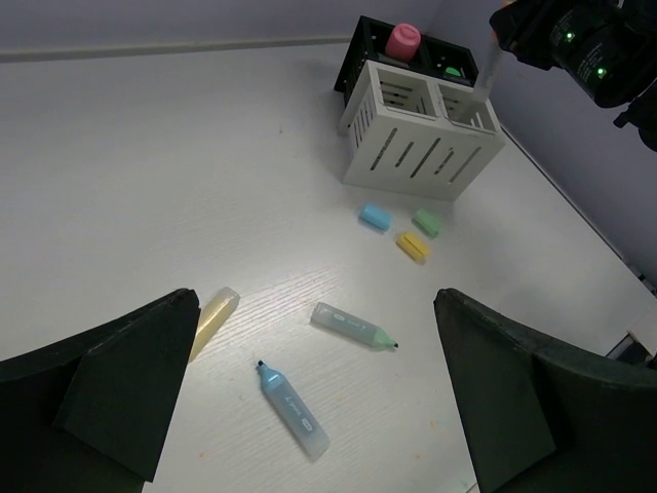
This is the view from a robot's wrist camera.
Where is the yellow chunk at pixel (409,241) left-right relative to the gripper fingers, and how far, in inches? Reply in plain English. To line the gripper up with the yellow chunk at pixel (409,241), it needs to move 4.3 inches right.
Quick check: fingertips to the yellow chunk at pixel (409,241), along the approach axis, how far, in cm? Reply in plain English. The approach depth from the fingertips to the yellow chunk at pixel (409,241) is about 26.8 centimeters.
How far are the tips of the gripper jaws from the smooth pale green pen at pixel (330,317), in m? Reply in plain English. The straight-line distance between the gripper tips and the smooth pale green pen at pixel (330,317) is 0.304 meters.
